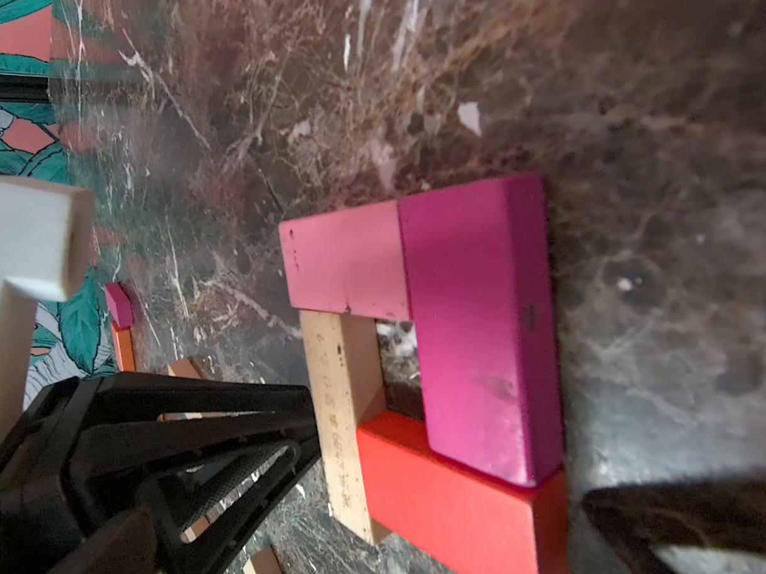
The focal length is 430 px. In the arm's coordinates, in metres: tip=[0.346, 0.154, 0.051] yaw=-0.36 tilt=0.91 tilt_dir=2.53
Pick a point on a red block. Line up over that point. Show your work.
Red block: at (466, 521)
Where the gripper would land: (434, 481)
Error right in the image: about 0.010 m
Error up in the image: about -0.005 m
Image right, in the arm's axes = (cos(yaw), sin(yaw)) = (cos(-0.36), sin(-0.36)) = (0.936, -0.352)
Image up, in the arm's axes = (-sin(yaw), cos(yaw)) = (0.352, 0.936)
Move = error right * image right + error up * image up = 0.010 * (0.936, -0.352) + (-0.005) * (0.352, 0.936) = (0.008, -0.008) m
Goal = tip + move = (0.346, 0.154) + (0.008, -0.008) = (0.354, 0.146) m
Length of the move = sqrt(0.008^2 + (-0.008)^2) = 0.011 m
Lined up before the move (within 0.02 m)? 0.011 < 0.02, so yes
